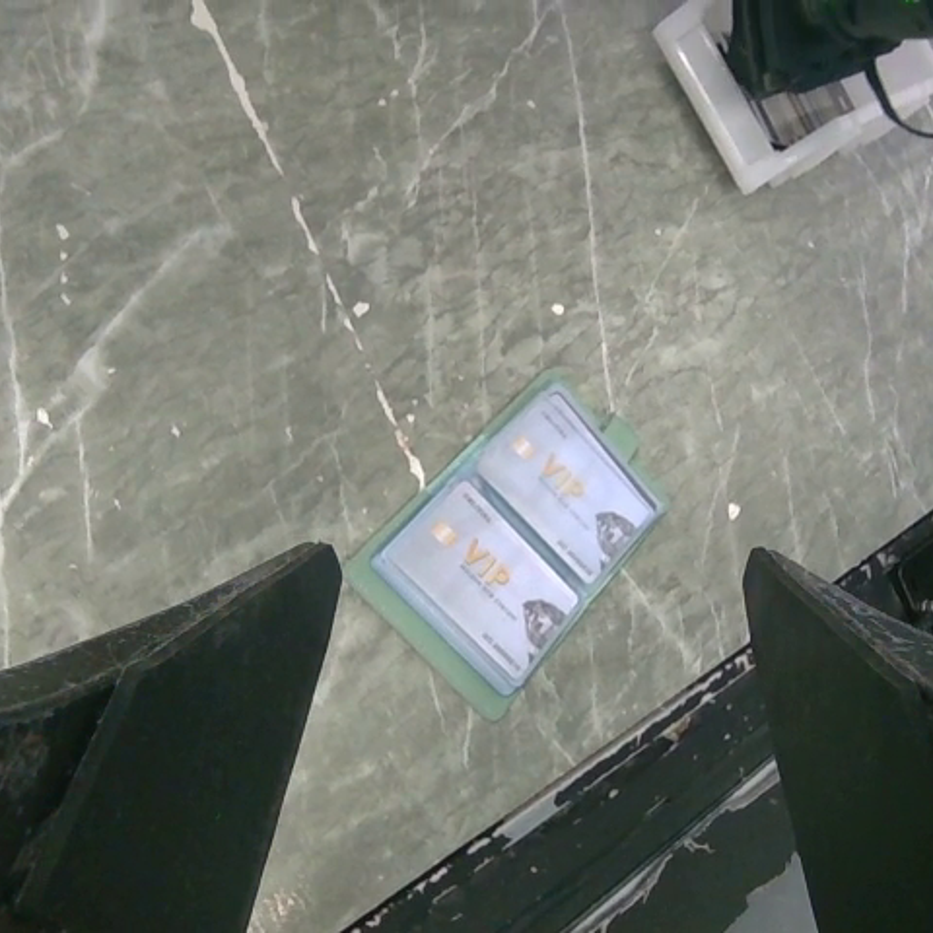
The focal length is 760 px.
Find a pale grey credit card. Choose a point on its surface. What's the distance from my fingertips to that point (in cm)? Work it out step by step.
Where the fingertips would meet: at (575, 567), depth: about 14.9 cm
Pale grey credit card: at (547, 465), depth: about 39.5 cm
Ahead = object depth - fingertip depth = 39.5 - 14.9 = 24.6 cm
Right of the fingertips: about -1.3 cm
Down from the fingertips: about -2.2 cm
Distance = sqrt(ahead^2 + right^2 + down^2) = sqrt(24.6^2 + (-1.3)^2 + (-2.2)^2) = 24.7 cm
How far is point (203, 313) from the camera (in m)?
0.345
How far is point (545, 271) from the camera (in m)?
0.435
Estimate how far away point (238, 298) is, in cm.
35.3
